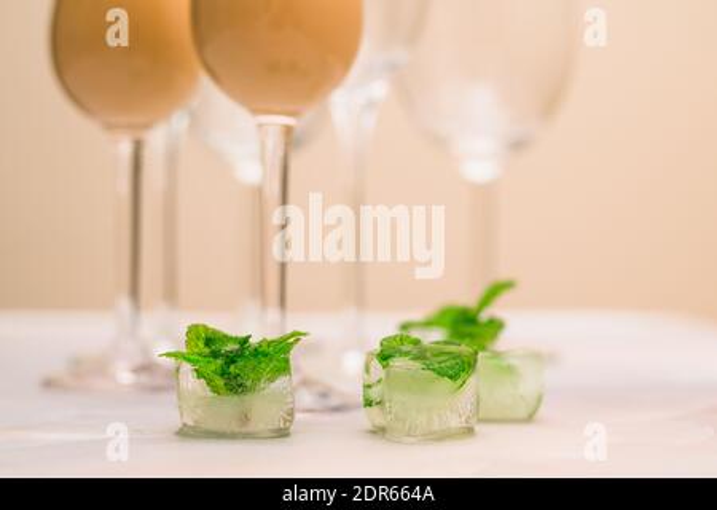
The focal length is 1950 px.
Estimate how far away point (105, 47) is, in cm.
60.0
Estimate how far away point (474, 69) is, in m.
0.72
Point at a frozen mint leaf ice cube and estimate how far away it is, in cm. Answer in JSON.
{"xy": [510, 384], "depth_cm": 52.0}
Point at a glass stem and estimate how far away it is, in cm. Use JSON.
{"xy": [354, 180], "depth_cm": 70.1}
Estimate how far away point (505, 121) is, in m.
0.72
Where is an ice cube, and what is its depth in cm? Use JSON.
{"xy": [233, 408], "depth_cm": 48.8}
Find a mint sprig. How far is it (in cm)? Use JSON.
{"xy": [236, 359], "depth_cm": 48.1}
